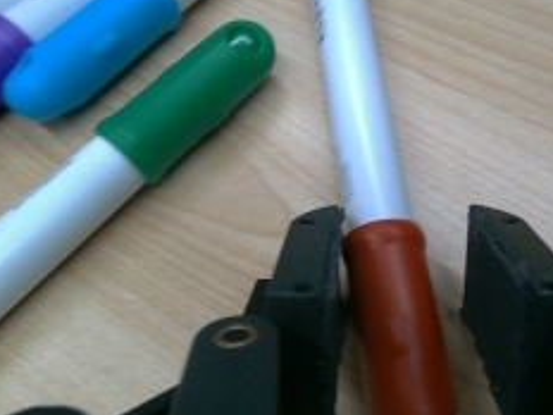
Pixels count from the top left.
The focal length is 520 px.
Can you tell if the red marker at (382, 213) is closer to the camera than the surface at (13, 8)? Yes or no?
Yes.
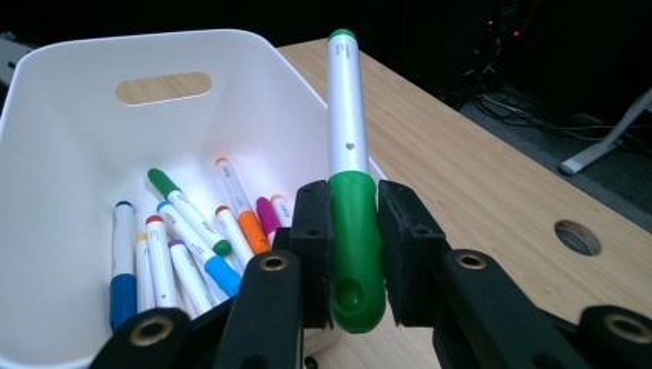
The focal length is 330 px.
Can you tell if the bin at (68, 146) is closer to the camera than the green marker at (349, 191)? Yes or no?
No.
